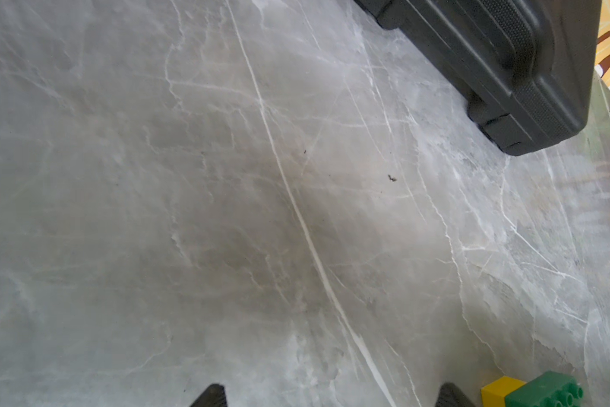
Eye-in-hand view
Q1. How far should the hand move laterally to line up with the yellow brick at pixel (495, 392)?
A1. It comes to 5.0 inches right.

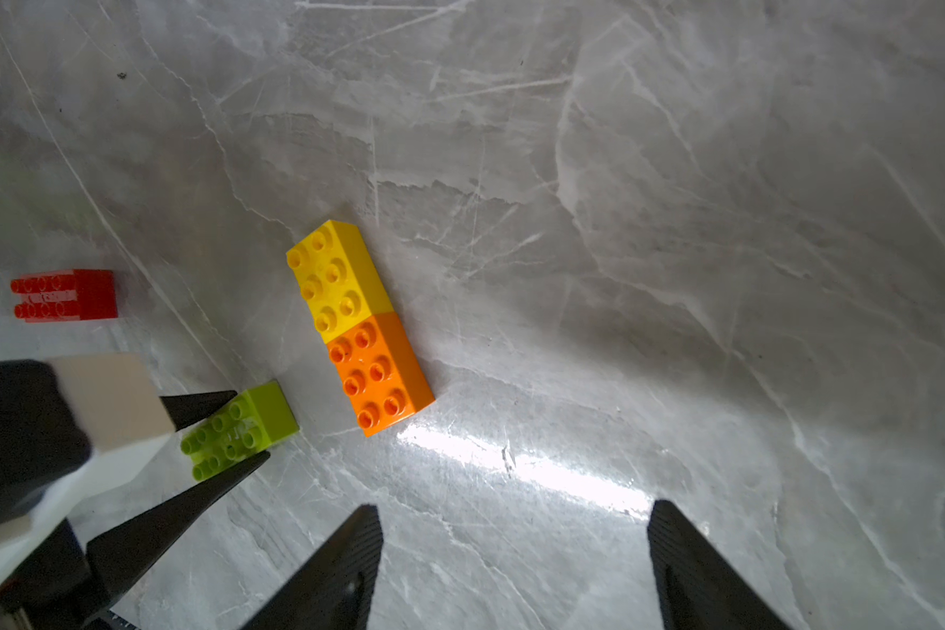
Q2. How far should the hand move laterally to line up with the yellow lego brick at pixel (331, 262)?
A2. It comes to 3.3 inches left.

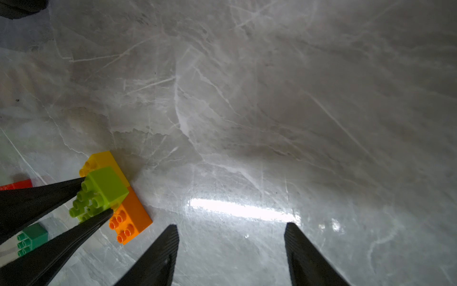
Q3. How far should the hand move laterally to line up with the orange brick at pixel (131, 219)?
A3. It comes to 4.0 inches left.

